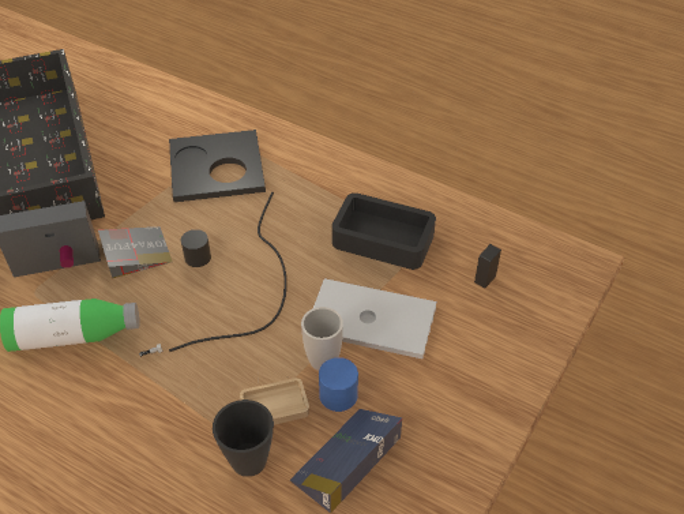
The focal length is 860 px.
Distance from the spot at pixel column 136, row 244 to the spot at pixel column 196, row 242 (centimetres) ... 8.5
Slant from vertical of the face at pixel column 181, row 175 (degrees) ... 89
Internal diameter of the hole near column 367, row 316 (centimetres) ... 2.0
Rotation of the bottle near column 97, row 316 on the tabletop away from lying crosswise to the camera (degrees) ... 8
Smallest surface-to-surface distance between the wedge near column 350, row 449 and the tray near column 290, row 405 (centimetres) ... 3.7
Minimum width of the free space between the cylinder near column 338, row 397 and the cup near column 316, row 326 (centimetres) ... 0.8
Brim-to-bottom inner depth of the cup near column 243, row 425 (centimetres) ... 6.2
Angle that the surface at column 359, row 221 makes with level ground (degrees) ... 0
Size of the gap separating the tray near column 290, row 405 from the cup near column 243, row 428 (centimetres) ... 1.6
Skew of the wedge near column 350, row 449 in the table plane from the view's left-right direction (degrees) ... 49
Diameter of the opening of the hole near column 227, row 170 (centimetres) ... 5.1
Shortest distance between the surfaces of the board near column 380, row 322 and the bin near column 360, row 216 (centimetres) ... 4.9
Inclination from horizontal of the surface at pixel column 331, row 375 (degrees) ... 0
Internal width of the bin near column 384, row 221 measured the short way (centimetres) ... 5.7
